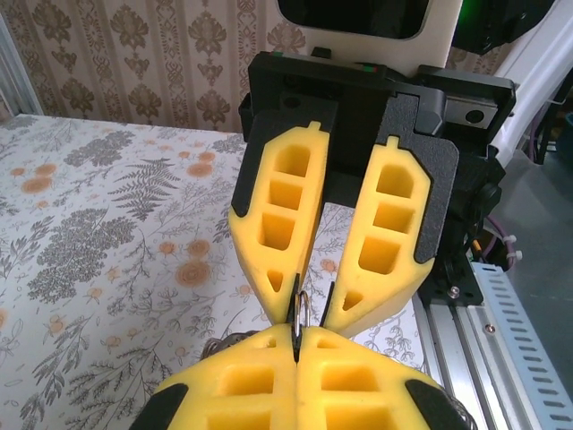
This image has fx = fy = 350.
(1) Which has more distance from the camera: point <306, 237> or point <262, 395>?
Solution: Point <306, 237>
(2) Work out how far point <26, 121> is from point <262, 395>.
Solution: 807 mm
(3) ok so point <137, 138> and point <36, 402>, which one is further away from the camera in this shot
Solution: Point <137, 138>
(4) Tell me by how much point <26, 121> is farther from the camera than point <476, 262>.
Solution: 208 mm
